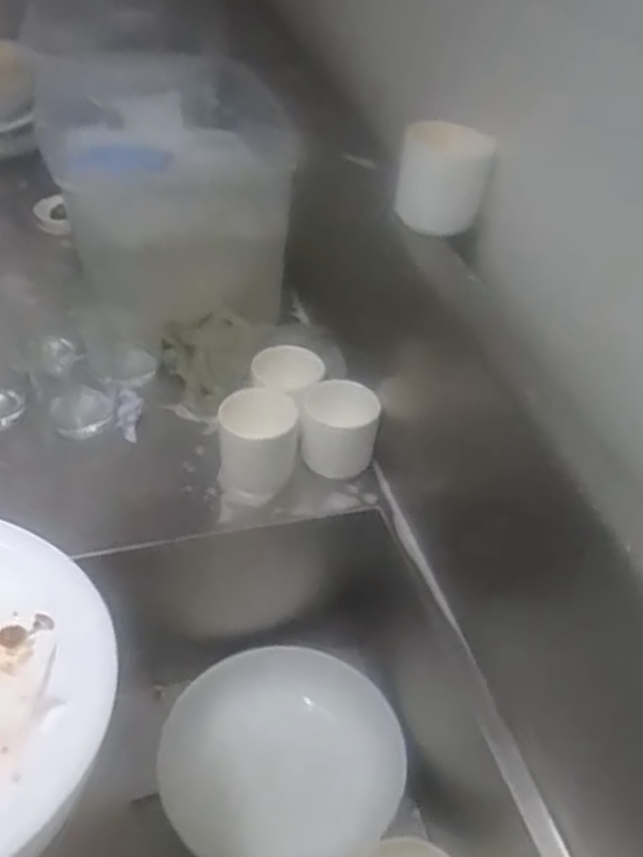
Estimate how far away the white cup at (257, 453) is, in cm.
67.2
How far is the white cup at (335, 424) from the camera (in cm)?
69.0
